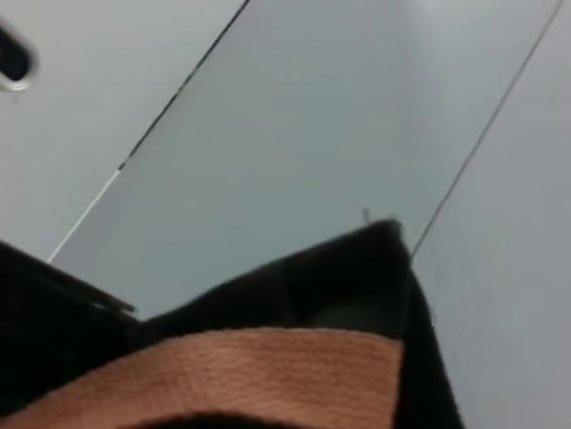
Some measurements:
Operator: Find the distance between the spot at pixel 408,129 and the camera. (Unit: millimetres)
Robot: 799 millimeters.
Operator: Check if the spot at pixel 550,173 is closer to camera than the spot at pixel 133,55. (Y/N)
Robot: Y.
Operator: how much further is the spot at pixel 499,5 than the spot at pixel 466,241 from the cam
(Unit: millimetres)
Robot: 148 millimeters.
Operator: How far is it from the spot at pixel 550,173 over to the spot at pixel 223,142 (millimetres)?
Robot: 352 millimeters.
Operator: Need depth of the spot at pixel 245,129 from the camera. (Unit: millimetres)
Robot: 884 millimeters.
